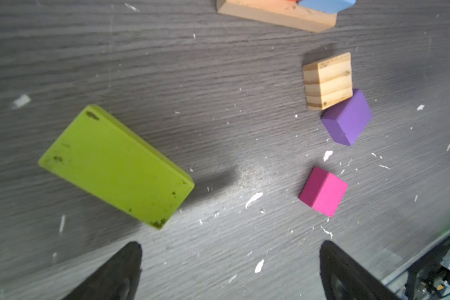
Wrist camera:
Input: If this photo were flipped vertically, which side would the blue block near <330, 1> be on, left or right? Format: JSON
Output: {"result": "right"}
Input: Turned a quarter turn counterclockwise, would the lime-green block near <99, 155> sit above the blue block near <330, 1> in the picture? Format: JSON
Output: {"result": "no"}
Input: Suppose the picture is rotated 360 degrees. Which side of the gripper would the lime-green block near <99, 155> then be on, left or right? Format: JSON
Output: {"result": "left"}
